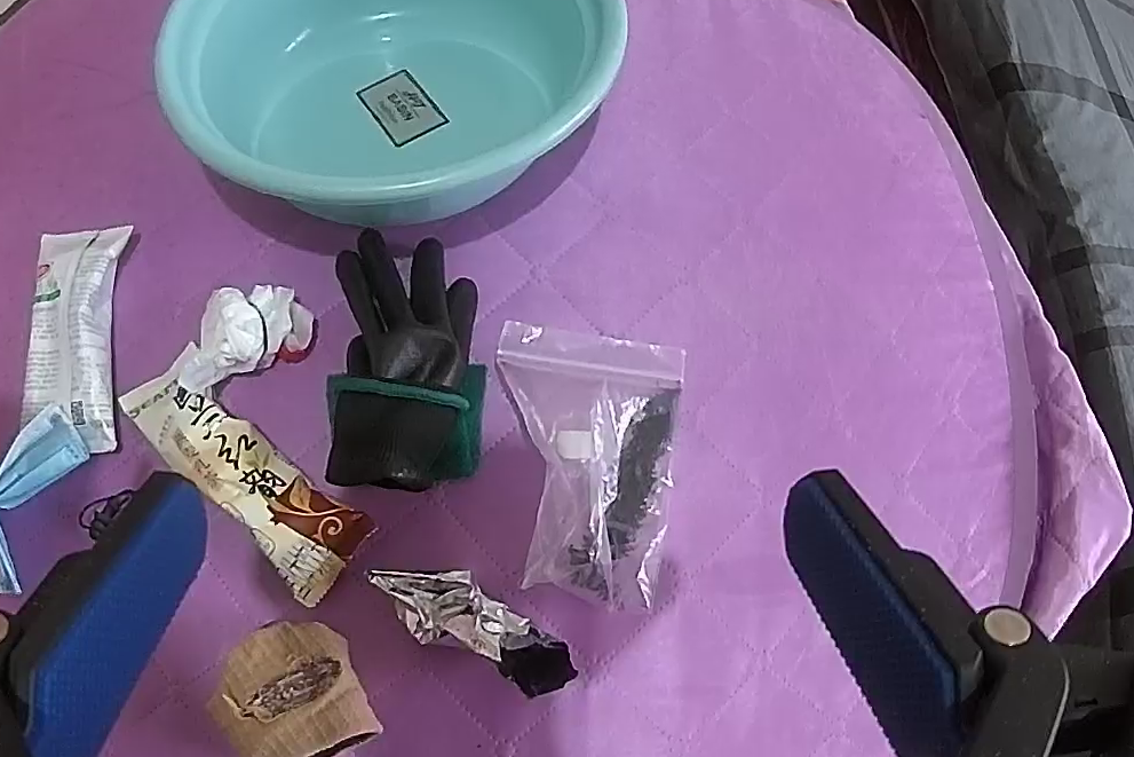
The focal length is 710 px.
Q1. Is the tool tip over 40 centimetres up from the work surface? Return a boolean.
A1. False

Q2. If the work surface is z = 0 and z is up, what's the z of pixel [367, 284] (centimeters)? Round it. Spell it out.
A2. Two centimetres

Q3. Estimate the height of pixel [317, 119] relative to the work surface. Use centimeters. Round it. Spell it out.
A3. Zero centimetres

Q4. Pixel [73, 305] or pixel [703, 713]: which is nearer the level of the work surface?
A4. Pixel [703, 713]

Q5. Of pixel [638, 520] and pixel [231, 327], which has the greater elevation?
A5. Pixel [231, 327]

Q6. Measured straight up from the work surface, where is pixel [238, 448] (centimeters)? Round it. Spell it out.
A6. Two centimetres

